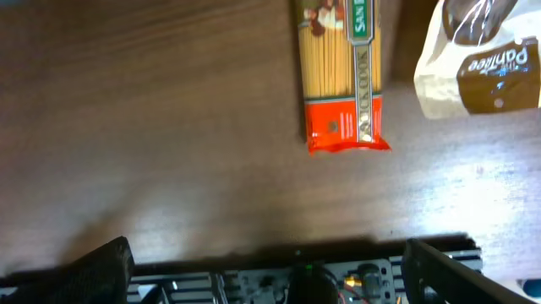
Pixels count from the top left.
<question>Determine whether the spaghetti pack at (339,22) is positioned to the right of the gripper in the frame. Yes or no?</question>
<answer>Yes</answer>
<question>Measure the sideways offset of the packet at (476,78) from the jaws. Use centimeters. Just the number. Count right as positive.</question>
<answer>20.3</answer>
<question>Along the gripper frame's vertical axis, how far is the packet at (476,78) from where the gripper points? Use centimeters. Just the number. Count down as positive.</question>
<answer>-2.6</answer>
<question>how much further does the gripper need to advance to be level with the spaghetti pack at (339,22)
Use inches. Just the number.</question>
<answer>8.8</answer>
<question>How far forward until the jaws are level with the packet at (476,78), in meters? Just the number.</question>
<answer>0.201</answer>
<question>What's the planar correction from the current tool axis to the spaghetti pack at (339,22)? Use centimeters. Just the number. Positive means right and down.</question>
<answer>6.8, -7.5</answer>
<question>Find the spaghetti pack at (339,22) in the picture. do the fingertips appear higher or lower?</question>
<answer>Lower</answer>
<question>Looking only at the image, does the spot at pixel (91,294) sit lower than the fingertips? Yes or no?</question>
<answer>Yes</answer>
